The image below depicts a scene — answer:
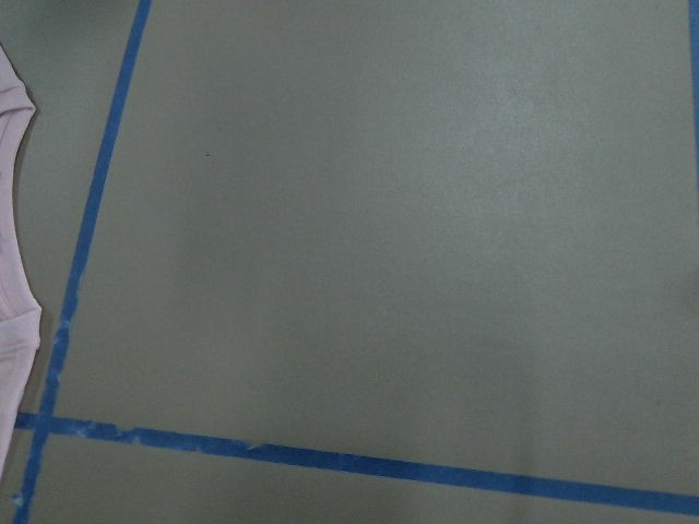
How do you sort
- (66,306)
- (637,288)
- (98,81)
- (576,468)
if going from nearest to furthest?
(576,468) → (637,288) → (66,306) → (98,81)

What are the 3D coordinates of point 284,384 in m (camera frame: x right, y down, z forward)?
(-0.040, 0.075, 0.304)

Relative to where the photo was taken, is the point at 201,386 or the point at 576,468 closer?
the point at 576,468

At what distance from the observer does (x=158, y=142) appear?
0.355m

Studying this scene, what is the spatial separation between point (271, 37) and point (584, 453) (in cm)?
34.3

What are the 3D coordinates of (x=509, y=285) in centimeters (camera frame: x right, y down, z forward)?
(9.7, 1.5, 31.0)

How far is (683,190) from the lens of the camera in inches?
12.51

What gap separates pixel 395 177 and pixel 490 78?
0.099 m

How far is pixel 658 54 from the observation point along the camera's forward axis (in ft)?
1.129

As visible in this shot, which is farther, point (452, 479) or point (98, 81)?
point (98, 81)

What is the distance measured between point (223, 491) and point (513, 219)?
24.0 centimetres

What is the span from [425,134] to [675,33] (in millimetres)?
189

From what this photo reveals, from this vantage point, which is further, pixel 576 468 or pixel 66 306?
pixel 66 306

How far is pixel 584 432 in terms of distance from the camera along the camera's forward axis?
0.285 m

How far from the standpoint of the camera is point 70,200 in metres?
0.348

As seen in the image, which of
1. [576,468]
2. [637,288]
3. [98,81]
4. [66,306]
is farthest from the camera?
[98,81]

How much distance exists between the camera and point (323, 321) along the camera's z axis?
1.025ft

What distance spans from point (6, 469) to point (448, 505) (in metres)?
0.263

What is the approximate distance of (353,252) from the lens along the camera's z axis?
323 millimetres

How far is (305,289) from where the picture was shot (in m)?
0.319

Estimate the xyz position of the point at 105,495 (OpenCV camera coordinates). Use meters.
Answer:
(-0.144, 0.138, 0.295)

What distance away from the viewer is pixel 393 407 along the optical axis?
296mm

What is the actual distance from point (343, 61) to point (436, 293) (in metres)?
0.179
